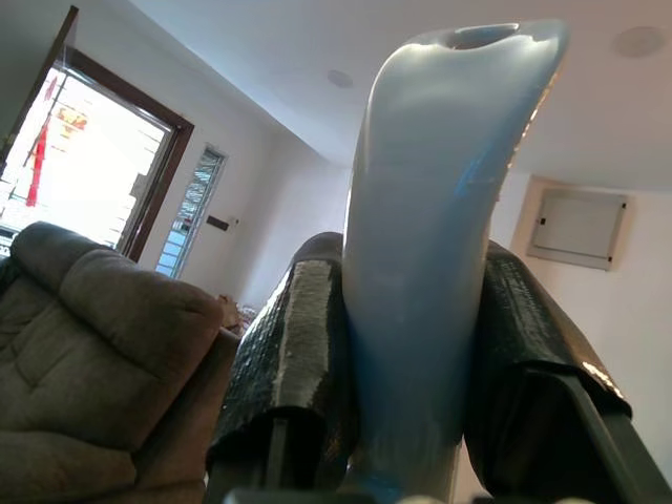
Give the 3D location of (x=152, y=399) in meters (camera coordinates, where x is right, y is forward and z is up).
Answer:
(-0.398, 0.915, -0.327)

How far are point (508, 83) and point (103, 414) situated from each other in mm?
1048

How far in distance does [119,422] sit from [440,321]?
3.347 feet

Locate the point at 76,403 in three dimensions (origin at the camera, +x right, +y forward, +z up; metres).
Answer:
(-0.563, 0.913, -0.335)

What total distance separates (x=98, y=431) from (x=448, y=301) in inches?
41.04

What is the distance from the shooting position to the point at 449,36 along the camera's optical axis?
7.6cm

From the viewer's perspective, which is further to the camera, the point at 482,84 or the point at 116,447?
the point at 116,447

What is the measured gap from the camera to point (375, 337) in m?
0.063

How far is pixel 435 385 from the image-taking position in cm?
6.4

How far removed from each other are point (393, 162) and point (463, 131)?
1.1 centimetres

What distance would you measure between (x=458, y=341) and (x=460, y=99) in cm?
3.6

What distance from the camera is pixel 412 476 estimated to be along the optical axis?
67 millimetres

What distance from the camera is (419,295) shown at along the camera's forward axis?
0.061 metres

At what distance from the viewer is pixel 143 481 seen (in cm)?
90.7

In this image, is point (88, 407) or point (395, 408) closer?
point (395, 408)

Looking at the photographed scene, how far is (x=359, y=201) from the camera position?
0.205 ft

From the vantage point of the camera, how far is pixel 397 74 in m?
0.067

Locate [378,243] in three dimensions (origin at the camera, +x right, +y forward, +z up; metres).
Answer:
(0.006, 0.061, 0.001)

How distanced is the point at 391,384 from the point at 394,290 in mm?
15

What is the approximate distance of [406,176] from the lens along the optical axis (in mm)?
61
